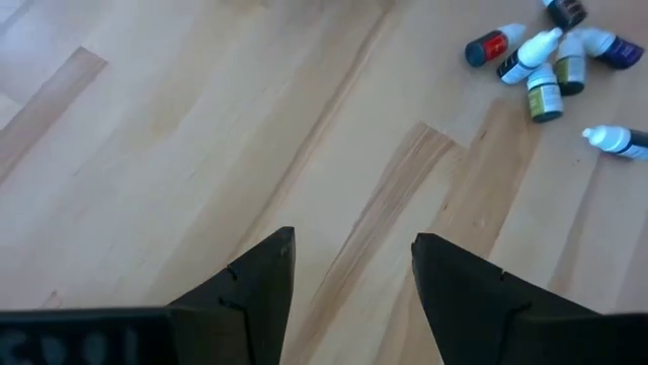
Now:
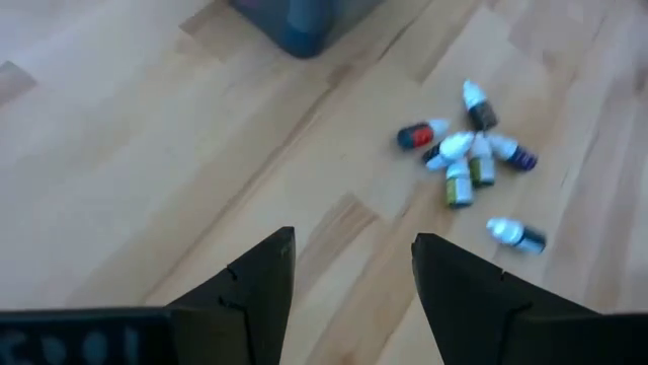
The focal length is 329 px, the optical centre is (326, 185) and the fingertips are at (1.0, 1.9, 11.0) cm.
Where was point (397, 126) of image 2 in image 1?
[465, 41]
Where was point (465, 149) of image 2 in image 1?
[549, 51]
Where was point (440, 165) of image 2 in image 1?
[520, 76]
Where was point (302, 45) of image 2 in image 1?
out of view
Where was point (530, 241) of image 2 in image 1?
[639, 147]
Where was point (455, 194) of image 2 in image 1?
[540, 105]
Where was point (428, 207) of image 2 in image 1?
[510, 124]
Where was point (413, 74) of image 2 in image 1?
out of view
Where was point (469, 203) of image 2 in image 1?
[558, 113]
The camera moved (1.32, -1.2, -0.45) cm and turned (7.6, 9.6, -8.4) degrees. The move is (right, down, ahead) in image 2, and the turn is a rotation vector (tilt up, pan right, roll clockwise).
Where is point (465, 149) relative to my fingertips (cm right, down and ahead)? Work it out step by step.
Same point in image 1: (549, 51)
Lens distortion: small, but there's too little parallax to triangulate reliably
Estimated depth ≈ 27.0 cm
Right of the camera = (x - centre x) * depth / focal length = (465 - 326) * 27.0 / 329 = 11.4 cm
Down from the camera = (y - centre y) * depth / focal length = (149 - 185) * 27.0 / 329 = -3.0 cm
From the fingertips = (right, down, depth) - fingertips = (11.4, -3.0, 27.0) - (1.0, 1.9, 11.0) = (10.4, -4.9, 16.0) cm
Is that point where the fingertips would close? no
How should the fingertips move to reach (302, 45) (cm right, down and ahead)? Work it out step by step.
Same point in image 1: out of view, so can't triangulate
Estimated depth ≈ 26.1 cm
Right of the camera = (x - centre x) * depth / focal length = (302 - 326) * 26.1 / 329 = -1.9 cm
Down from the camera = (y - centre y) * depth / focal length = (45 - 185) * 26.1 / 329 = -11.1 cm
From the fingertips = (right, down, depth) - fingertips = (-1.9, -11.1, 26.1) - (1.0, 1.9, 11.0) = (-2.9, -13.0, 15.1) cm
Is that point where the fingertips would close? no
